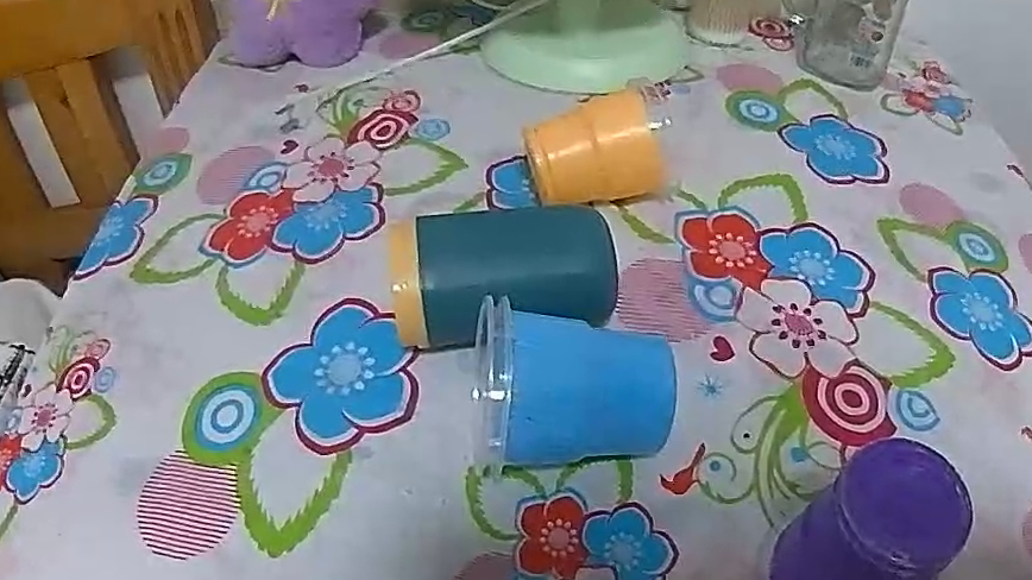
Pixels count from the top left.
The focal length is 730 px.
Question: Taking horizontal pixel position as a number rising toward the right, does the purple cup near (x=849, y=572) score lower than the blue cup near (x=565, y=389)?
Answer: no

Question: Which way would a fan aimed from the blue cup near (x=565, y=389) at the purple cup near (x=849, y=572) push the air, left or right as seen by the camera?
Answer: right

